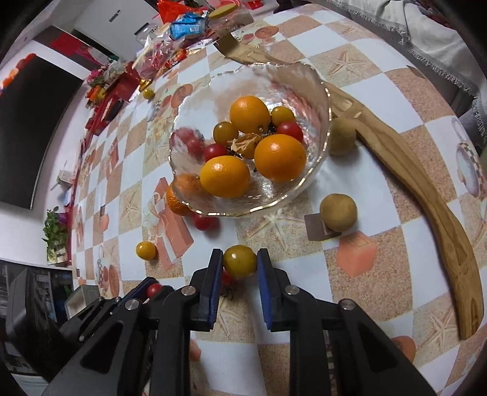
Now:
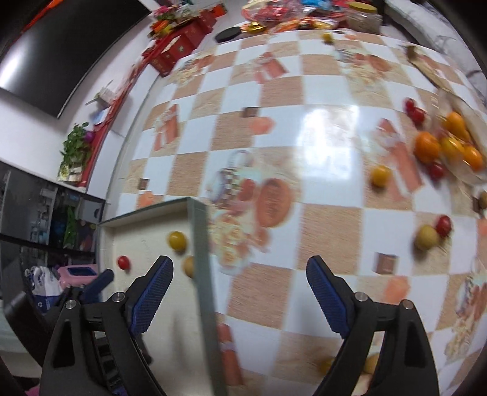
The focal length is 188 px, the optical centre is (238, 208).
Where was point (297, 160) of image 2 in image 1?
[116, 248]
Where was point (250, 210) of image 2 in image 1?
[109, 287]
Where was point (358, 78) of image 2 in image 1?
[153, 138]
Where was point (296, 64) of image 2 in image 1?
[124, 146]
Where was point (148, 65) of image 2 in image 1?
[94, 136]
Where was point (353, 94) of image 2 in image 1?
[146, 162]
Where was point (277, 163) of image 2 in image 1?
[111, 252]
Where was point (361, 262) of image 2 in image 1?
hidden
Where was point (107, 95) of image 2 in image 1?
[66, 176]
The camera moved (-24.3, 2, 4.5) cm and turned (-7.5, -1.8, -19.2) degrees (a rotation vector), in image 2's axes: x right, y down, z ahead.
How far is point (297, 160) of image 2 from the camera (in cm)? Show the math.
In image 1: (116, 248)
Lens distortion: too large to triangulate
Estimated depth ~ 19.4 cm
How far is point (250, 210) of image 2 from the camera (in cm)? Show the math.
In image 1: (109, 287)
Lens distortion: too large to triangulate
Estimated depth ~ 20.3 cm
